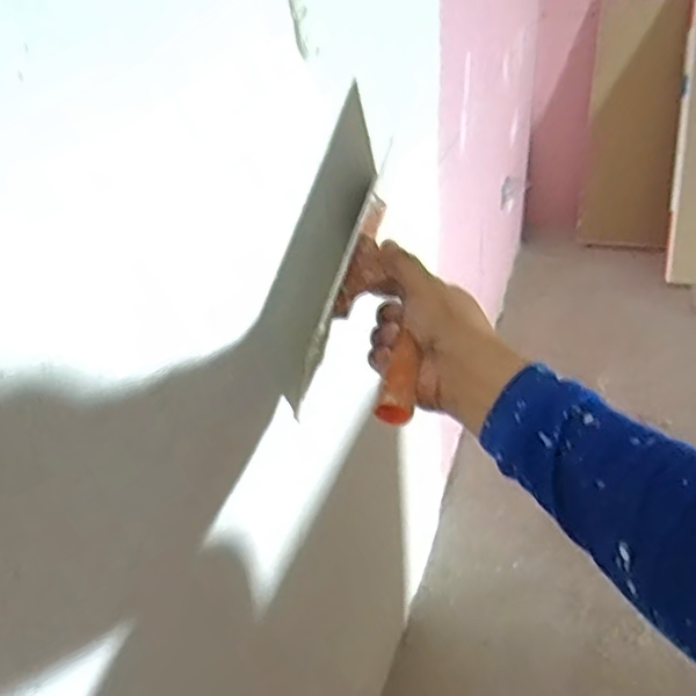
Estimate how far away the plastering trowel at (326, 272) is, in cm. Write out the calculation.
Edge pixels: (345, 99), (410, 418)
True size ≈ 23.8 cm
Apparent size = sqrt((410 - 345)^2 + (418 - 99)^2) = 326 px
Focal length ≈ 690 px
Depth = focal length * true size / apparent size = 690 * 23.8 / 326 = 50.4 cm
